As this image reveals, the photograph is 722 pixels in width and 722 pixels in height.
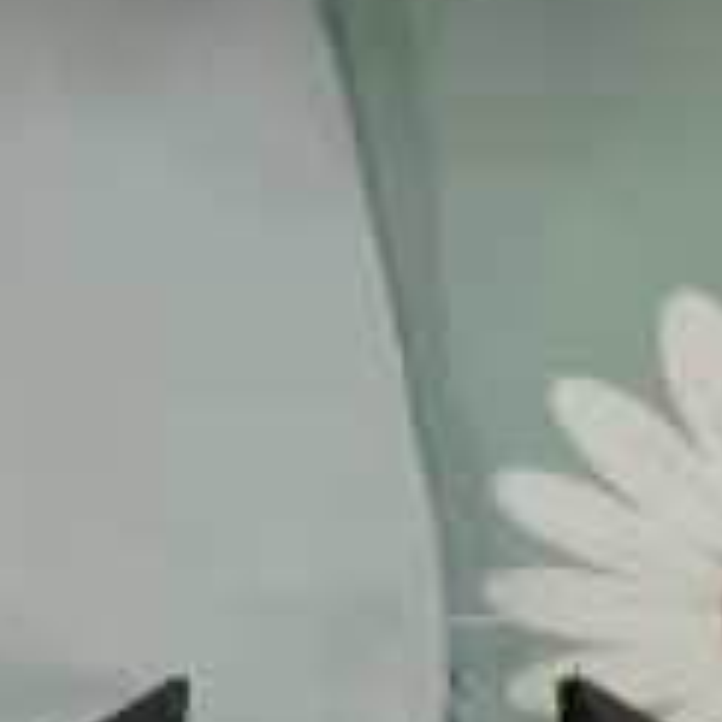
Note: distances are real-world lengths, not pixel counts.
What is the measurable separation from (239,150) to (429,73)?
3.4cm

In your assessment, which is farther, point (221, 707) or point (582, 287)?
point (221, 707)

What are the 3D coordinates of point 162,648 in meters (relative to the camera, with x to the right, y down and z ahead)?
(-0.039, 0.057, 0.265)

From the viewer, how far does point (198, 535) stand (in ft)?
0.822

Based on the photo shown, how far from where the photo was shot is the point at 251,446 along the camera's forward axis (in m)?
0.239

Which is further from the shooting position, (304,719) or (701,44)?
(304,719)

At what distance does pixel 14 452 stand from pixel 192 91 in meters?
0.082

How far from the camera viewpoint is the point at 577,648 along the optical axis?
233mm

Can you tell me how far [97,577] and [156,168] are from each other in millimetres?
85

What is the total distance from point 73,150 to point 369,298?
0.183 ft

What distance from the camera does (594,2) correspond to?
0.193 m

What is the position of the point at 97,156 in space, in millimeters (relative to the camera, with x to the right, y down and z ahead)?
(-44, -34, 228)

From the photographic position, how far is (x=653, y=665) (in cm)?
22.9

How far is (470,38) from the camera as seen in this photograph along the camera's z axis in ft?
0.659

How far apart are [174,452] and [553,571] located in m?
0.071

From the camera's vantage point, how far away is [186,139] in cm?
22.2

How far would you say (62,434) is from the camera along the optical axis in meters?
0.252

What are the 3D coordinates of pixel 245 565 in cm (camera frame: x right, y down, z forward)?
(-2.1, 3.8, 24.9)

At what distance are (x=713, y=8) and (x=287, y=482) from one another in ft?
0.346

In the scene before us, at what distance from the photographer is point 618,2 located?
19.2cm

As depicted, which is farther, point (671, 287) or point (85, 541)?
point (85, 541)
